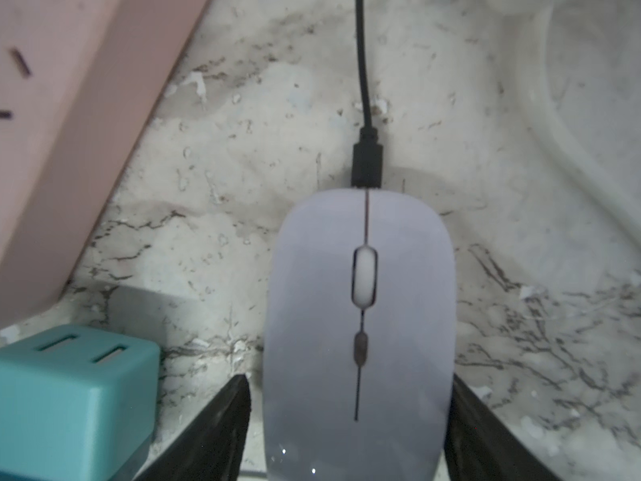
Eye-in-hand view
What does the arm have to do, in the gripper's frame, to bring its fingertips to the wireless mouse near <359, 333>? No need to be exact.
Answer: 1 centimetre to the right / 3 centimetres up / 0 centimetres back
